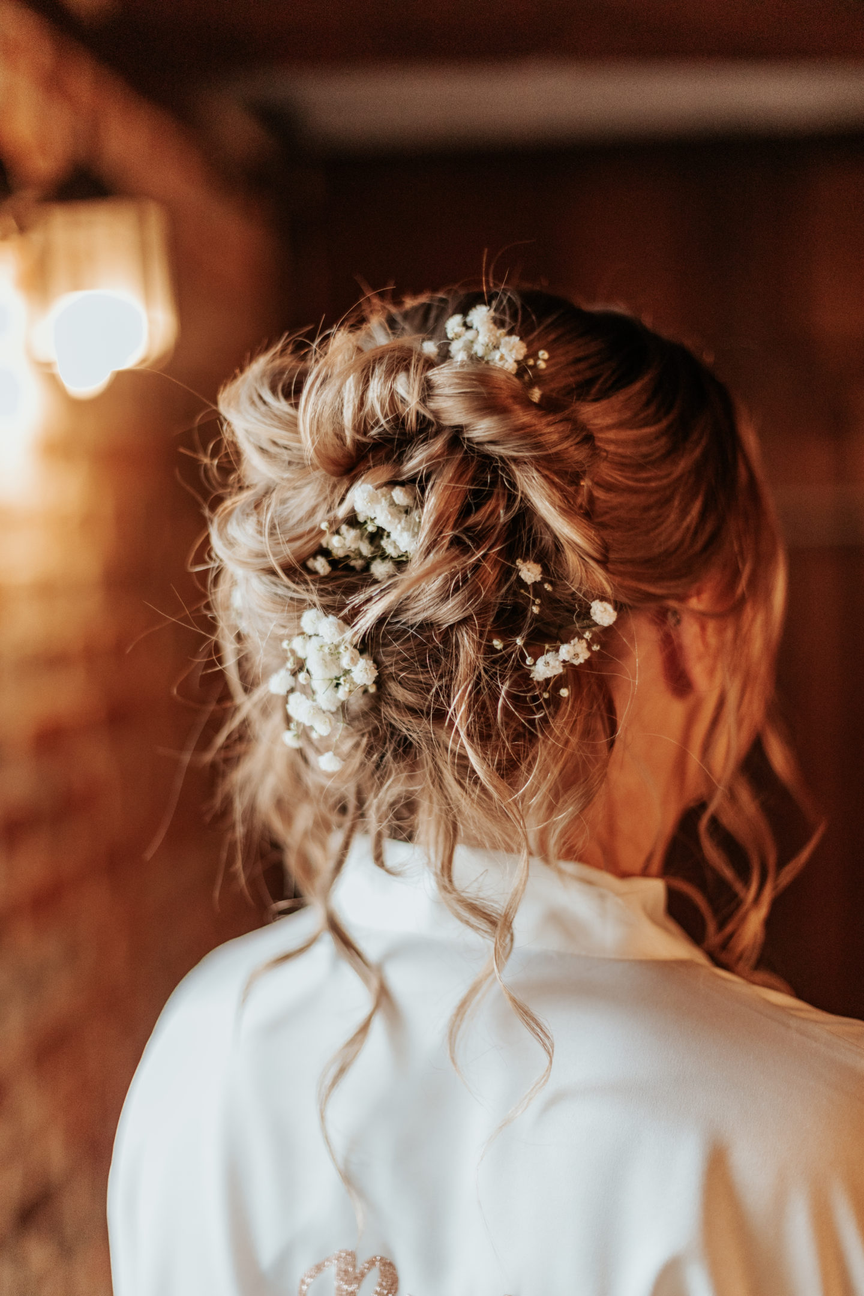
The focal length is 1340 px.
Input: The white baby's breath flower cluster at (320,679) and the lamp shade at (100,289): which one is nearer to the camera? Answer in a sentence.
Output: The white baby's breath flower cluster is nearer the lens.
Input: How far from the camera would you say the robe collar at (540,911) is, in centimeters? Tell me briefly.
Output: About 61.5cm.
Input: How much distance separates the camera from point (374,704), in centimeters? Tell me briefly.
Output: 61.1cm.
